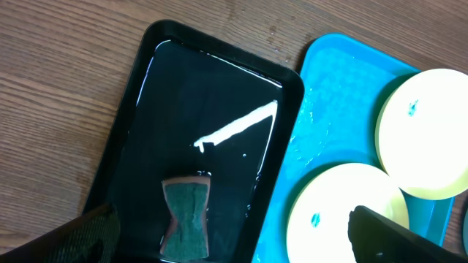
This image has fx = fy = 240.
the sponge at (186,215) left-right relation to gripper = left
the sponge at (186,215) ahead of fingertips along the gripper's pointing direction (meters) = 0.121
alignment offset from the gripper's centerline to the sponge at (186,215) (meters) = left by 0.053 and down by 0.123
